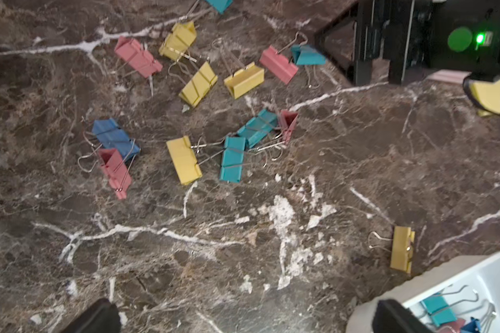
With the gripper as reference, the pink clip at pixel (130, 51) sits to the left.
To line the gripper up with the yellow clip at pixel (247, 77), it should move 0.3 centimetres to the right and 1.8 centimetres up.
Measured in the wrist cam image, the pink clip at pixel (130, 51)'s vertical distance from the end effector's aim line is 5.2 centimetres up.
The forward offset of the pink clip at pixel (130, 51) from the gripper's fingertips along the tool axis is 26.6 centimetres.
